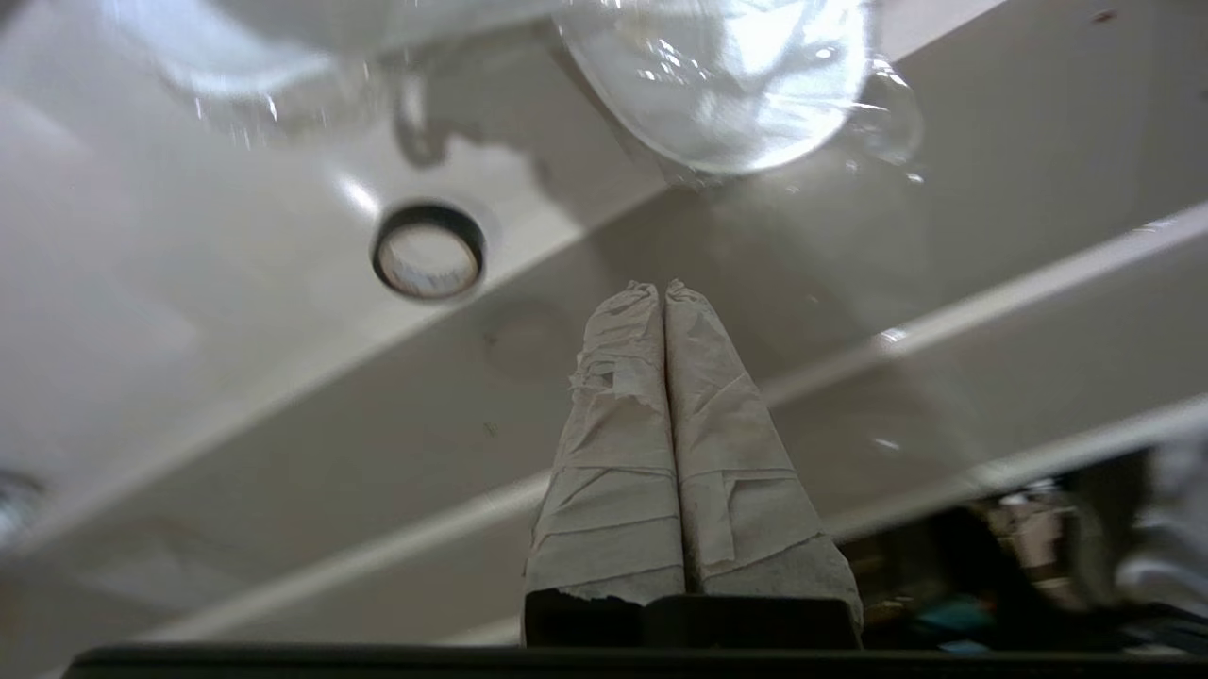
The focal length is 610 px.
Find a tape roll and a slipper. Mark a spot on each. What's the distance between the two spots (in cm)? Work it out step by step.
Tape roll: at (428, 253), depth ≈ 33.6 cm
Slipper: at (728, 75), depth ≈ 23.8 cm
Gap in the image plane ≈ 15.6 cm
Depth gap = 33.6 - 23.8 = 9.8 cm
Total distance = √(gap in the image plane² + depth gap²) = √(15.6² + 9.8²) = 18.4 cm
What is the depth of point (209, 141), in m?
0.269
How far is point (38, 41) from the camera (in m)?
0.230
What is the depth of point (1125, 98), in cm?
24.7
